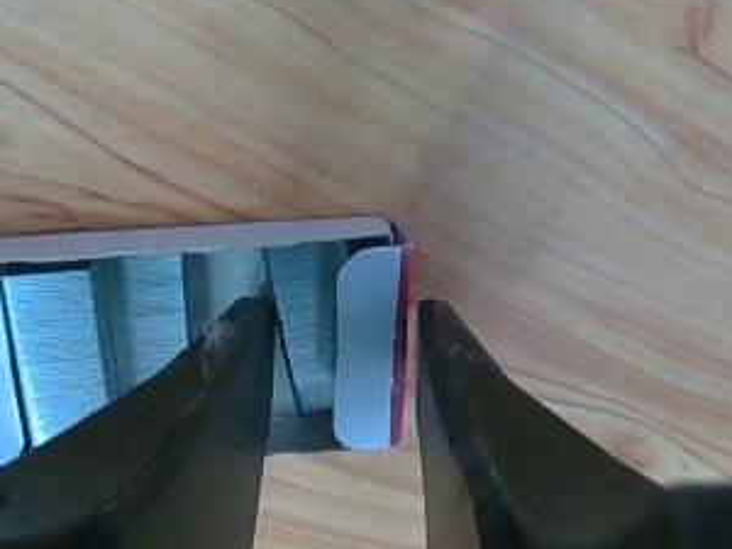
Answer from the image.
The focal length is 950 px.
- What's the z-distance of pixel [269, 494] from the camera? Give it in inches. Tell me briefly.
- From the lens, pixel [269, 494] is about 7 inches away.
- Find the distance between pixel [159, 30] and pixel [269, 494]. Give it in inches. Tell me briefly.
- Pixel [159, 30] and pixel [269, 494] sit about 3 inches from each other.
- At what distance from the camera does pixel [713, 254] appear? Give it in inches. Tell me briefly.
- Pixel [713, 254] has a depth from the camera of 6 inches.
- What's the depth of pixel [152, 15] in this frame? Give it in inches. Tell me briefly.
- Looking through the camera, pixel [152, 15] is about 5 inches away.
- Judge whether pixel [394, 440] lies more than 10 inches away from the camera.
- No
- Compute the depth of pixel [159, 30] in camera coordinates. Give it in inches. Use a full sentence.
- From where the picture was taken, pixel [159, 30] is about 5 inches away.
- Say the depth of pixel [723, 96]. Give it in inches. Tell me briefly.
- Pixel [723, 96] lies at roughly 6 inches from the camera.
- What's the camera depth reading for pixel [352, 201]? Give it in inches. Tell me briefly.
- The depth at pixel [352, 201] is 6 inches.
